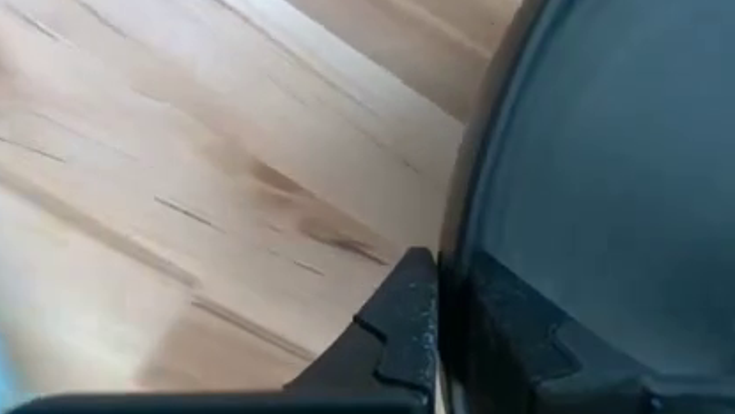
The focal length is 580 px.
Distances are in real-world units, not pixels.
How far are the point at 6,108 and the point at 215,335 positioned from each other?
3.68 inches

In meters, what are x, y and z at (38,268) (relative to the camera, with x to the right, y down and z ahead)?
(-0.103, 0.019, 0.185)

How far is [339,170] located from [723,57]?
0.355ft

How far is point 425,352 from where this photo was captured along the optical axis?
0.218 feet

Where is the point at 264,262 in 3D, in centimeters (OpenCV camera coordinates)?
(-3.3, 1.8, 18.7)

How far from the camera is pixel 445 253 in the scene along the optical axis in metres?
0.098

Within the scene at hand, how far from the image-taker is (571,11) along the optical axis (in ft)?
0.368

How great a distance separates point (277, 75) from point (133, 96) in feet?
0.140

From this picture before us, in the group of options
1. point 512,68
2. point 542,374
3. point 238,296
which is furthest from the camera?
point 238,296

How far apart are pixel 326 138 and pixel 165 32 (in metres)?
0.056

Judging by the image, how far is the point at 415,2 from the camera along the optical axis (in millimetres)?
165

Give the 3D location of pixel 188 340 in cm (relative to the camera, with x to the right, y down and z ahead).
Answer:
(-5.9, 4.4, 19.4)

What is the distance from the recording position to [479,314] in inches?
3.21

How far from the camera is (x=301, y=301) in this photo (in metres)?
0.192

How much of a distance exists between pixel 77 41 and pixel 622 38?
0.146 meters

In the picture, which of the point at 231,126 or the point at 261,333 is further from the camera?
the point at 261,333

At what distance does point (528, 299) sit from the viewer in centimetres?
8.1

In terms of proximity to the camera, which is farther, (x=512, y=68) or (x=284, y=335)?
(x=284, y=335)

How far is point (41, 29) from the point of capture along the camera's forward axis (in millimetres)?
164

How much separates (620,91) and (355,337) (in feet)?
0.291

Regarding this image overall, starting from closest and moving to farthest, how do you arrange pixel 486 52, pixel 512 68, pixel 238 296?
pixel 512 68 → pixel 486 52 → pixel 238 296

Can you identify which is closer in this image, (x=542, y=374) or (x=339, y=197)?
(x=542, y=374)

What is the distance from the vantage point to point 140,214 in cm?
18.1
